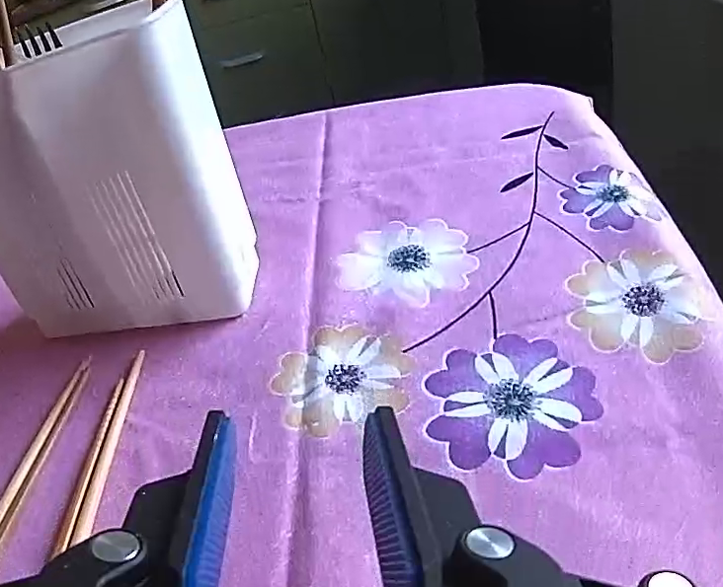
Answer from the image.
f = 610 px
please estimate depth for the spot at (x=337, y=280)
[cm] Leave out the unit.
31.8
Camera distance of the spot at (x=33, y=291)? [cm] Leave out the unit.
29.7
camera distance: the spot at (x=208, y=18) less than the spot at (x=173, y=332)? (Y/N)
N
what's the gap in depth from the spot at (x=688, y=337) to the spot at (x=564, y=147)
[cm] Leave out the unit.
14.0
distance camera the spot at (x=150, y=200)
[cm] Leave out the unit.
25.8
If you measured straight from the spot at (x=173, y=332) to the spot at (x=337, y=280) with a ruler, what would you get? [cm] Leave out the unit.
9.1
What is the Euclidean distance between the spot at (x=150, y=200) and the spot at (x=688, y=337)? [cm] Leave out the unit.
24.9
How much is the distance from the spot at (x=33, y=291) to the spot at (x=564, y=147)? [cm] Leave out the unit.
34.0
